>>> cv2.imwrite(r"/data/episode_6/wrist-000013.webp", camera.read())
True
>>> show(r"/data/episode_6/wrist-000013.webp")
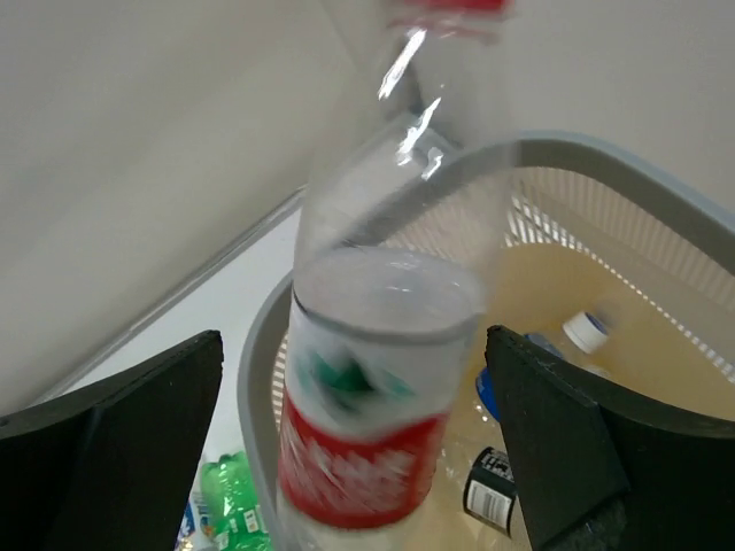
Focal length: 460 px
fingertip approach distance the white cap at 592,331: 0.12 meters
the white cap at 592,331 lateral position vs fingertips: 0.18 meters right
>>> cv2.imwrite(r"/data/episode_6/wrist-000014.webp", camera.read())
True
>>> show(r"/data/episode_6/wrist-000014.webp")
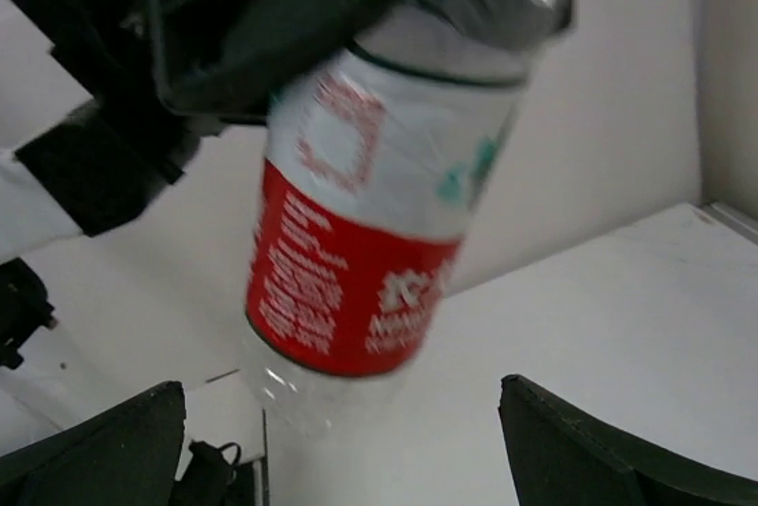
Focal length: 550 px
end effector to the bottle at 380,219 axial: 0.02 meters
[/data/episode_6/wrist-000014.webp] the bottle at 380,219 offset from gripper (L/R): 0.01 meters right
